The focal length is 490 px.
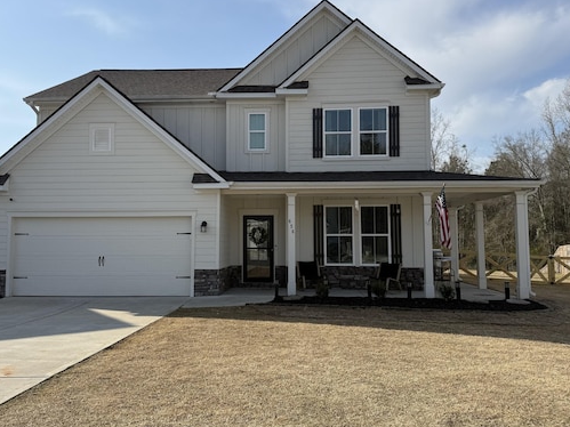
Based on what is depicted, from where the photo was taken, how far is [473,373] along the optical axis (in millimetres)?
5795

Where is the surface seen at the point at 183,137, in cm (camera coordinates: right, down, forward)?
(-322, -241, 1530)

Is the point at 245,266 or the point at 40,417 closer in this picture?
the point at 40,417

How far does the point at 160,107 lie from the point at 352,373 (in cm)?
1193

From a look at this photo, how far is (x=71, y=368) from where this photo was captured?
5806 mm

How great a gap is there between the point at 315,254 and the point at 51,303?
7060mm

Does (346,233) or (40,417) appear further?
(346,233)

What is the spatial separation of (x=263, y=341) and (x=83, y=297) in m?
6.93

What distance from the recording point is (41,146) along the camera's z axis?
1250 cm

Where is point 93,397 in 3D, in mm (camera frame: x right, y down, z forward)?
(-1875, 1799, 4718)

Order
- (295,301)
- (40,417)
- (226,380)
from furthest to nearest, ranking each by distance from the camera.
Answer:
(295,301) > (226,380) > (40,417)

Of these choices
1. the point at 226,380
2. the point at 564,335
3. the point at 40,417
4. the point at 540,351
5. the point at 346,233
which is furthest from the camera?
the point at 346,233

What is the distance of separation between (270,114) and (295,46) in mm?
2442

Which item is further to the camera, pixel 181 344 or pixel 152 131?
pixel 152 131

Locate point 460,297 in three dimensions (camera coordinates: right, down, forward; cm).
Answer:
(450, 215, 1281)

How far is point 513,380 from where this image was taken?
18.2ft

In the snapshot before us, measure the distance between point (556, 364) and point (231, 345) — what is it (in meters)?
4.29

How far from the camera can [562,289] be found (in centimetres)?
1669

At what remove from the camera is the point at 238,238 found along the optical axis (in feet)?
48.6

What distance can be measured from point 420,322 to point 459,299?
9.13 feet

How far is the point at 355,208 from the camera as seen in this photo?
1371 cm

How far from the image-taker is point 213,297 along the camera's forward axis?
12.3 metres

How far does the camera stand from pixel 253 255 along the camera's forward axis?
1499cm
